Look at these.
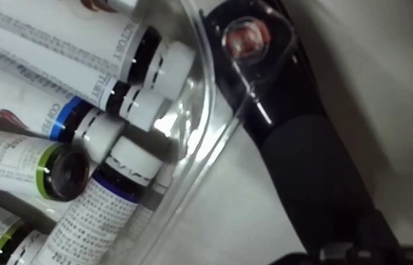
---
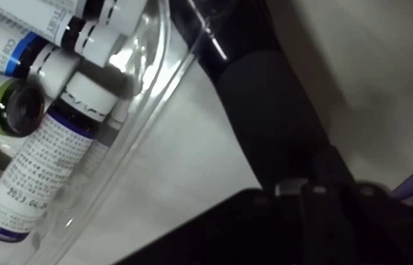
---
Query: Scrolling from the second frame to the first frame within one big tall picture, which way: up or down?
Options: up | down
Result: up
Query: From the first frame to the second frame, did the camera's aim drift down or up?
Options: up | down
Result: down
